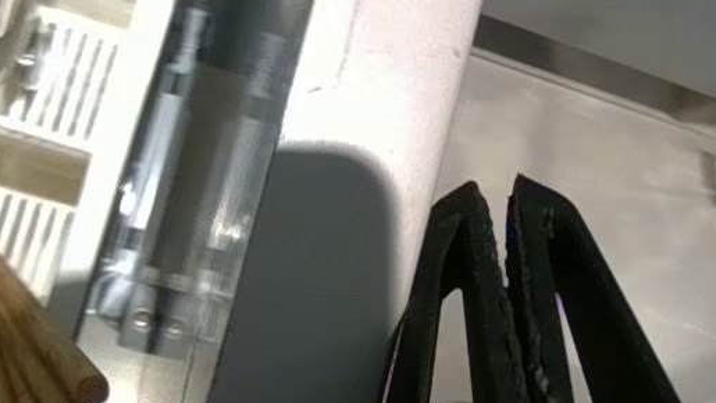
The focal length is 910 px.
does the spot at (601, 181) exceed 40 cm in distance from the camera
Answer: Yes
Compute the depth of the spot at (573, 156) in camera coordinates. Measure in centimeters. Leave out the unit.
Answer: 99.3
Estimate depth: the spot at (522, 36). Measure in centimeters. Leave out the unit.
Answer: 87.3
